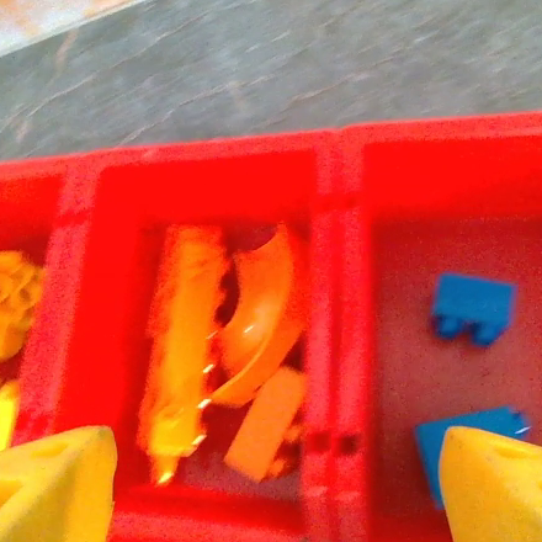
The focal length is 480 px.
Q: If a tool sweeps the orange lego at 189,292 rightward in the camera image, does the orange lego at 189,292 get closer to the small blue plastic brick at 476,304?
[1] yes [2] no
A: 1
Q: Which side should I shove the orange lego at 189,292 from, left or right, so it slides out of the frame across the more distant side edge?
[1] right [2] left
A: 2
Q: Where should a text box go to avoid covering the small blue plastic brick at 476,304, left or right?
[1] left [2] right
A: 1
